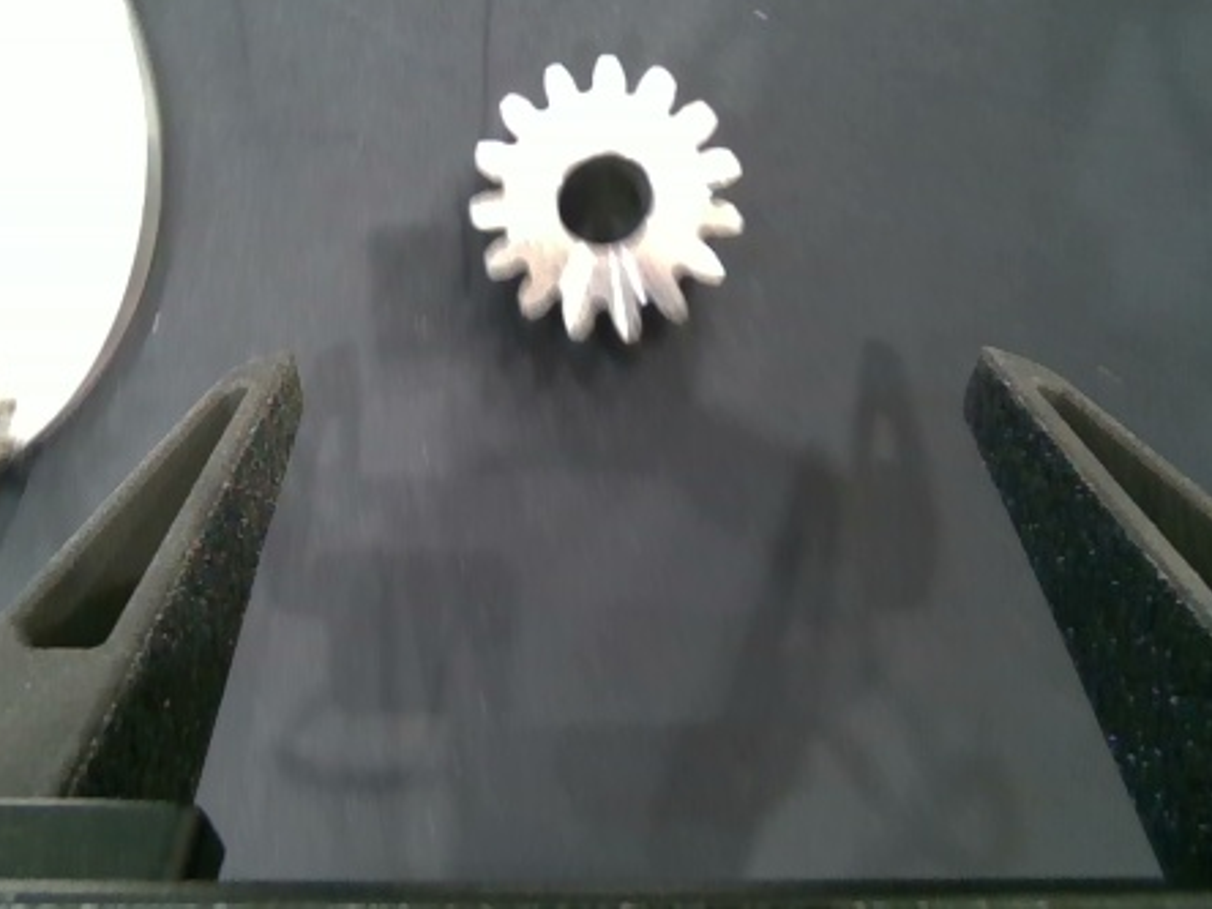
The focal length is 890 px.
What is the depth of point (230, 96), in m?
0.158
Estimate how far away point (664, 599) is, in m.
0.176
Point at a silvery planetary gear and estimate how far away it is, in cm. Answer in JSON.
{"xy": [610, 140], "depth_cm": 13.7}
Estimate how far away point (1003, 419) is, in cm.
11.6
